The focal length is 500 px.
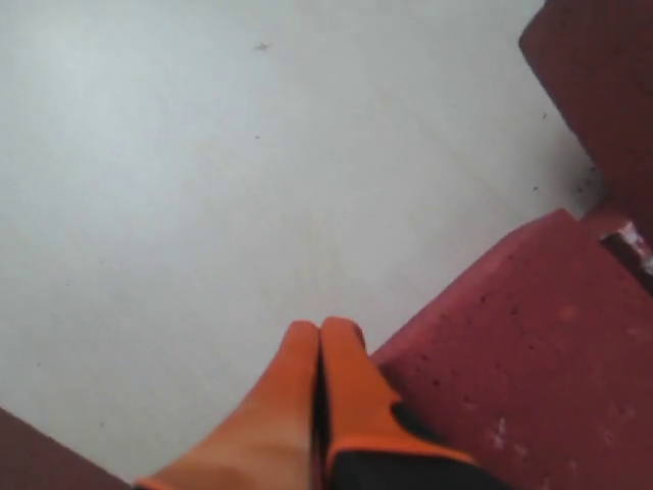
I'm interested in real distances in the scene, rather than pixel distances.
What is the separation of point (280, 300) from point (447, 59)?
0.377 ft

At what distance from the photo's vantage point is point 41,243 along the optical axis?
0.191m

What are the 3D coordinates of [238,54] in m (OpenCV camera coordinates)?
(-0.035, -0.067, 0.202)

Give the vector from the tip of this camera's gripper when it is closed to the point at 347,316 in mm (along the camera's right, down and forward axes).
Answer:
(9, 3, 64)

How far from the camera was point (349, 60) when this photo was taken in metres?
0.201

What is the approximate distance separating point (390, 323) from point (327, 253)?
34 millimetres

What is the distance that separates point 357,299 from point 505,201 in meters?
0.067

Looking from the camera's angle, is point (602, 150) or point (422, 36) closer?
point (602, 150)

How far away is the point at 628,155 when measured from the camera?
0.137m

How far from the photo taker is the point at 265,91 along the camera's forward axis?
19.9cm

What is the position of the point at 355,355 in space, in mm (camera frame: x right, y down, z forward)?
(6, 25, 96)

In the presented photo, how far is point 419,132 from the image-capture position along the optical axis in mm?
195

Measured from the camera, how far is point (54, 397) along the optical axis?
7.14 inches

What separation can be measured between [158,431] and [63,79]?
0.458ft

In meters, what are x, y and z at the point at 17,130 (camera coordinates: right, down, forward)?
(-0.120, -0.036, 0.198)

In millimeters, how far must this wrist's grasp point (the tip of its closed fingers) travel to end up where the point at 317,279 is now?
67

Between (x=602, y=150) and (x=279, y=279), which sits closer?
(x=602, y=150)

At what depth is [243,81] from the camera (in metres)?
0.200

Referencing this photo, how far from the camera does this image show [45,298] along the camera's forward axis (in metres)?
0.188

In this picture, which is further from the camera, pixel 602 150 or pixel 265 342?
pixel 265 342

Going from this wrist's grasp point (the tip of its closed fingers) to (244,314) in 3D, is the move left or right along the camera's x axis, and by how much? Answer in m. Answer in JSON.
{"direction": "left", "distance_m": 0.029}

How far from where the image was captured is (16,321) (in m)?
0.186

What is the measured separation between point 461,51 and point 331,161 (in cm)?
6.9

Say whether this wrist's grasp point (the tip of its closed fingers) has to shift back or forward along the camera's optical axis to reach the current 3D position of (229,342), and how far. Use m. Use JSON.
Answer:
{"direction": "forward", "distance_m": 0.064}

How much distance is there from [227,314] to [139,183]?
6.1cm
